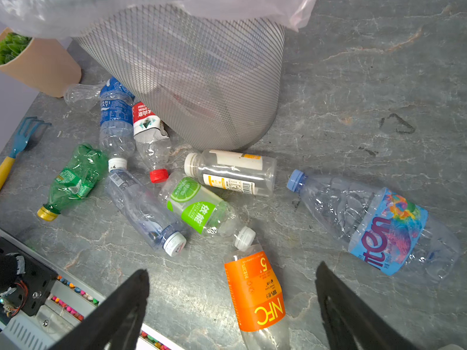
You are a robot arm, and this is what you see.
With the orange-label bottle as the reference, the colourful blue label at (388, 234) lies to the right in the picture.
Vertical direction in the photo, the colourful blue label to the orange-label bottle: down.
